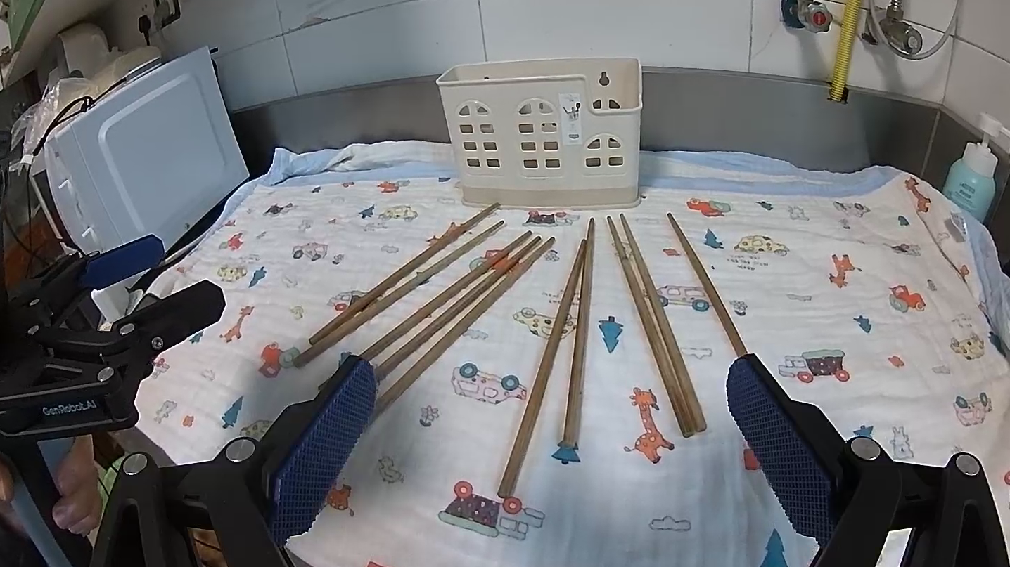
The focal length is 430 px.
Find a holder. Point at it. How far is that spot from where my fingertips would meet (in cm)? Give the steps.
Where the fingertips would meet: at (551, 356), depth ≈ 12.9 cm
Holder: at (541, 133), depth ≈ 40.4 cm
Forward = object depth − fingertip depth = 40.4 − 12.9 = 27.5 cm
Right of the fingertips ≈ -0.7 cm
Down from the fingertips ≈ -13.6 cm
Straight-line distance = √(forward² + right² + down²) = √(27.5² + (-0.7)² + (-13.6)²) = 30.7 cm
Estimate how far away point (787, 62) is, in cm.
44.9
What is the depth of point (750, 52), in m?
0.454
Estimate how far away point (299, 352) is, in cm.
30.9
